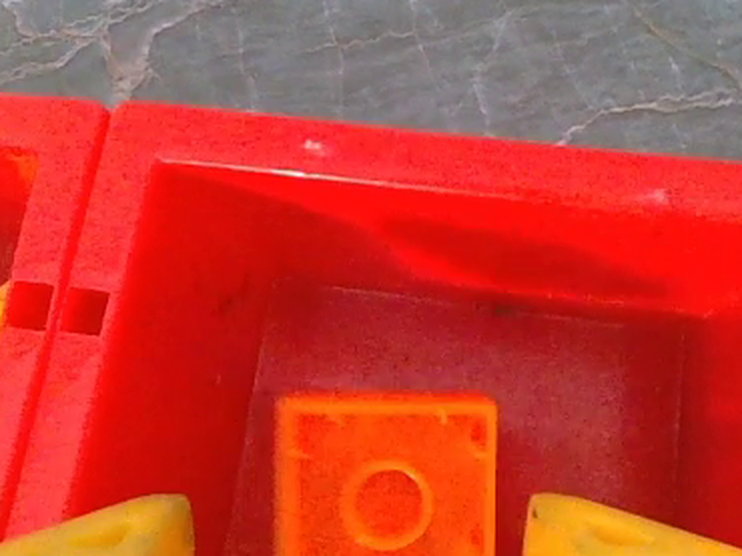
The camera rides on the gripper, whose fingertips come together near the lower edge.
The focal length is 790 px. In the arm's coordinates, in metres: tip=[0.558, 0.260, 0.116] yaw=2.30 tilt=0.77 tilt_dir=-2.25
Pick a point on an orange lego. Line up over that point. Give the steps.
Orange lego: pixel (384, 476)
Spot straight below the gripper: (384, 525)
Offset right in the picture ≈ 0.000 m
Offset up in the picture ≈ 0.006 m
Picture right, in the arm's axes = (cos(yaw), sin(yaw)) = (cos(2.30), sin(2.30)) = (-0.666, 0.746)
Picture up, in the arm's axes = (-sin(yaw), cos(yaw)) = (-0.746, -0.666)
Move = offset right · picture right + offset up · picture up = 0.000 · (-0.666, 0.746) + 0.006 · (-0.746, -0.666) = (-0.004, -0.004) m
Goal = tip + move = (0.558, 0.260) + (-0.004, -0.004) = (0.554, 0.256) m
Length of the move = √((-0.004)² + (-0.004)²) = 0.006 m
Lined up before the move (within 0.02 m)? 0.006 < 0.02, so yes
